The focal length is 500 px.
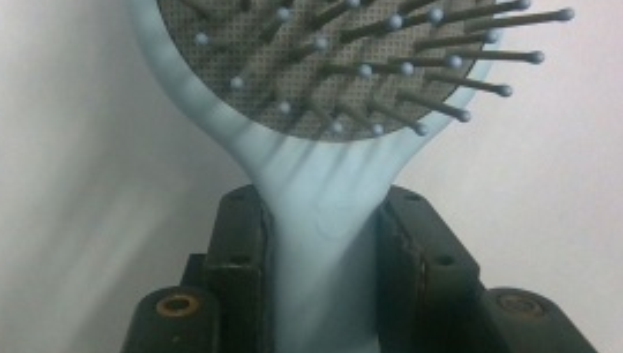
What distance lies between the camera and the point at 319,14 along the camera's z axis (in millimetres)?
81

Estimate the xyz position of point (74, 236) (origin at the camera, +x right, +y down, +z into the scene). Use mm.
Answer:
(-64, 16, 129)

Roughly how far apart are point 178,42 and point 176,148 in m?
0.06

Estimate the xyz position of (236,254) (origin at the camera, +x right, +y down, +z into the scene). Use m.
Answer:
(-0.011, 0.012, 0.075)

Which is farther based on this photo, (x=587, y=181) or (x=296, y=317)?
(x=587, y=181)

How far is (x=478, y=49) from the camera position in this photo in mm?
92

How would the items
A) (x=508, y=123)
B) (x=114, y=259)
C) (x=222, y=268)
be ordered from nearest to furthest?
(x=222, y=268) < (x=114, y=259) < (x=508, y=123)

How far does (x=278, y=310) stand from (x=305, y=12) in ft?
0.17

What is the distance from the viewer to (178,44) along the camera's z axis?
0.270 ft

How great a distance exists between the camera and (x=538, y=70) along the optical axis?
157 millimetres

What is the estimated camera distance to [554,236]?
0.15 metres

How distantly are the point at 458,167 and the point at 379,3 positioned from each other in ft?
0.25

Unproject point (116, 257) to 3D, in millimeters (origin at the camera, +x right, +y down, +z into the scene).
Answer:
(-53, 22, 130)

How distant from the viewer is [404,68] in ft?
0.28

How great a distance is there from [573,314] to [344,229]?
94mm

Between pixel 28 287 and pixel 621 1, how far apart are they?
19.3 cm

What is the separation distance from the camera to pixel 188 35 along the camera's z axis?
82 millimetres

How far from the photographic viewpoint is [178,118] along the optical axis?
0.14 m

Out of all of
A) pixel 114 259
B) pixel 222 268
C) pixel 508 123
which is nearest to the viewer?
pixel 222 268

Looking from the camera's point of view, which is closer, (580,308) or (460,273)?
(460,273)

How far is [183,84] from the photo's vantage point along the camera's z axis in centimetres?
8.4

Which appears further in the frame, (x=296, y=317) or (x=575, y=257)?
(x=575, y=257)

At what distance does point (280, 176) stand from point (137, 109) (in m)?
0.07
